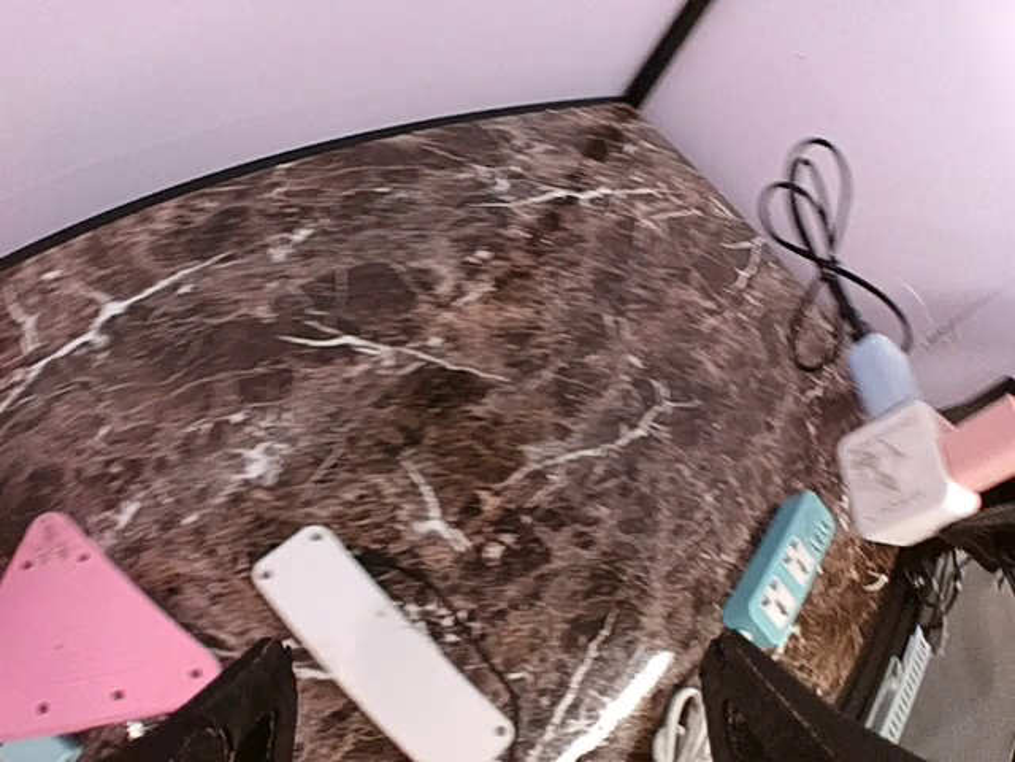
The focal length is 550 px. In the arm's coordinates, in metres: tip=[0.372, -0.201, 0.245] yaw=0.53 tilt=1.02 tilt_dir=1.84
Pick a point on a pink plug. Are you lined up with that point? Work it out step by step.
Pink plug: at (968, 445)
Going straight down, the gripper lands at: (366, 675)
Gap right in the picture ≈ 0.218 m
Gap up in the picture ≈ 0.065 m
Picture right, in the arm's axes = (cos(yaw), sin(yaw)) = (cos(0.53), sin(0.53)) = (0.863, 0.506)
Picture up, in the arm's axes = (-sin(yaw), cos(yaw)) = (-0.506, 0.863)
Move = gap right × picture right + gap up × picture up = 0.218 × (0.863, 0.506) + 0.065 × (-0.506, 0.863) = (0.155, 0.166) m
Target = tip + move = (0.372, -0.201) + (0.155, 0.166) = (0.527, -0.035) m
Length of the move = √(0.155² + 0.166²) = 0.227 m
Lined up (within 0.02 m)? 0.227 ≥ 0.02, so no
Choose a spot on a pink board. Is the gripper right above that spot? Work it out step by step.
Pink board: at (92, 658)
Going straight down, the gripper lands at: (366, 675)
Gap right in the picture ≈ -0.145 m
Gap up in the picture ≈ -0.014 m (as if seen from straight overhead; perspective puts the point's pixel above the landing spot)
Picture right, in the arm's axes = (cos(yaw), sin(yaw)) = (cos(0.53), sin(0.53)) = (0.863, 0.506)
Picture up, in the arm's axes = (-sin(yaw), cos(yaw)) = (-0.506, 0.863)
Move = gap right × picture right + gap up × picture up = -0.145 × (0.863, 0.506) + (-0.014) × (-0.506, 0.863) = (-0.118, -0.085) m
Target = tip + move = (0.372, -0.201) + (-0.118, -0.085) = (0.254, -0.286) m
Length of the move = √((-0.118)² + (-0.085)²) = 0.145 m
Lined up (within 0.02 m)? 0.145 ≥ 0.02, so no
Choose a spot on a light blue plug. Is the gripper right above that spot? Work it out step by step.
Light blue plug: at (766, 602)
Going straight down, the gripper lands at: (366, 675)
Gap right in the picture ≈ 0.301 m
Gap up in the picture ≈ 0.041 m
Picture right, in the arm's axes = (cos(yaw), sin(yaw)) = (cos(0.53), sin(0.53)) = (0.863, 0.506)
Picture up, in the arm's axes = (-sin(yaw), cos(yaw)) = (-0.506, 0.863)
Move = gap right × picture right + gap up × picture up = 0.301 × (0.863, 0.506) + 0.041 × (-0.506, 0.863) = (0.239, 0.188) m
Target = tip + move = (0.372, -0.201) + (0.239, 0.188) = (0.611, -0.013) m
Length of the move = √(0.239² + 0.188²) = 0.304 m
Lined up (within 0.02 m)? 0.304 ≥ 0.02, so no
